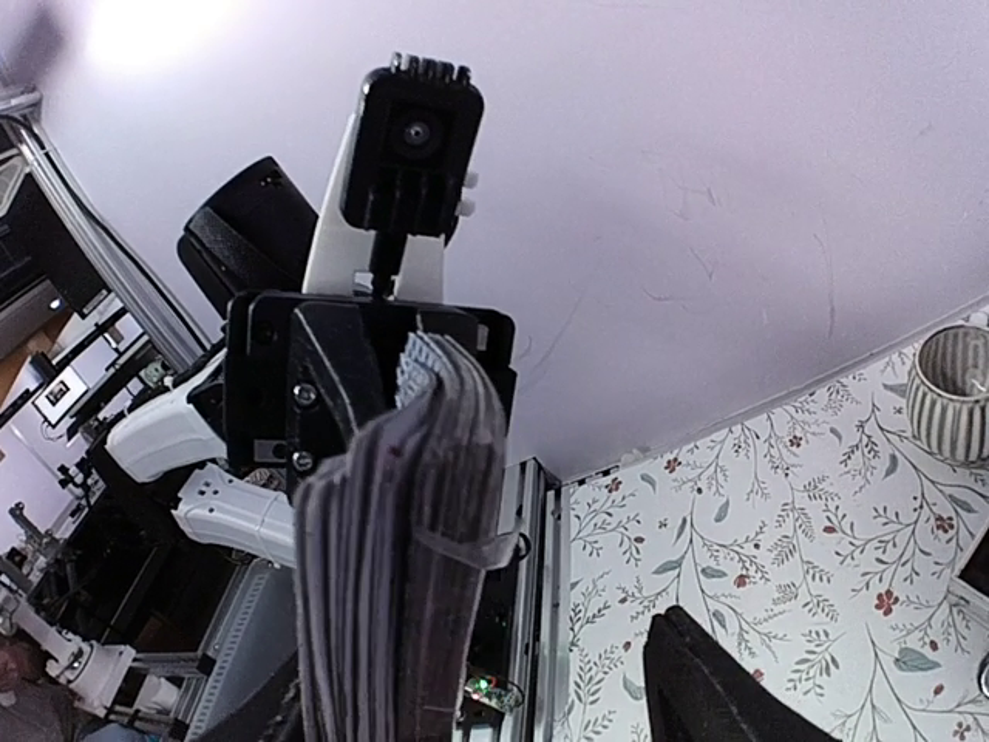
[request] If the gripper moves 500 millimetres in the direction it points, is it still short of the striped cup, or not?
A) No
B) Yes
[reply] A)
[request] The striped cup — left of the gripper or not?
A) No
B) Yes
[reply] A)
